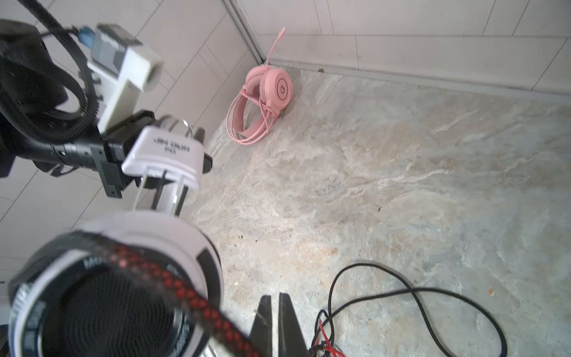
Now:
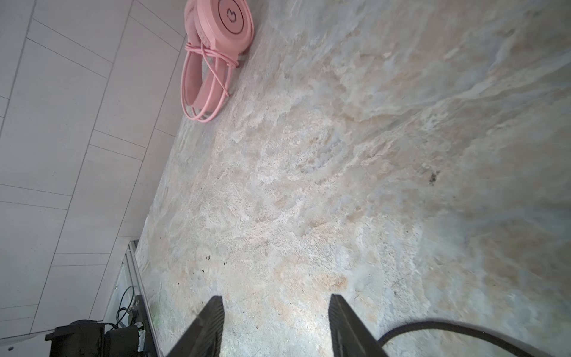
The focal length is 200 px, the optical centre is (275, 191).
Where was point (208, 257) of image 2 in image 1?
[241, 236]
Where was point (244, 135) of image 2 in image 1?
[278, 163]
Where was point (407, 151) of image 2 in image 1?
[371, 196]
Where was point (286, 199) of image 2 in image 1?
[306, 207]
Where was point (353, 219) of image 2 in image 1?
[343, 222]
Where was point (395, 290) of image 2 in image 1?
[359, 253]
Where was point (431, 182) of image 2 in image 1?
[378, 210]
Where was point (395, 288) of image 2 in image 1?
[359, 252]
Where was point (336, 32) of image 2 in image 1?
[344, 126]
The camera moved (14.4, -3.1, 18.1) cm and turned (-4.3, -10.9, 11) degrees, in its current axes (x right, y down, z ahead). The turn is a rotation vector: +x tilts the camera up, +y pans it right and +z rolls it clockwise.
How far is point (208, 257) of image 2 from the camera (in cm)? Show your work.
Same point in image 1: (241, 236)
Lens distortion: small
Without the rotation = (241, 236) rotated by (4.3, 10.9, -11) degrees = (287, 222)
Parallax in x = 287 - 208 = 79 px
Pixels from centre = 287 - 275 = 12 px
Depth = (focal length × move right - pixels from centre × move ahead) / parallax = (200 × 14.4 - 12 × 18.1) / 79 = (2880 - 217.2) / 79 = 2662.8 / 79 = 33.7 cm
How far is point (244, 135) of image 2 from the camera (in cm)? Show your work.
Same point in image 1: (278, 163)
Lens distortion: small
Without the rotation = (278, 163) rotated by (4.3, 10.9, -11) degrees = (310, 143)
Parallax in x = 310 - 244 = 66 px
Pixels from centre = 310 - 275 = 35 px
Depth = (focal length × move right - pixels from centre × move ahead) / parallax = (200 × 14.4 - 35 × 18.1) / 66 = (2880 - 633.5) / 66 = 2246.5 / 66 = 34.0 cm
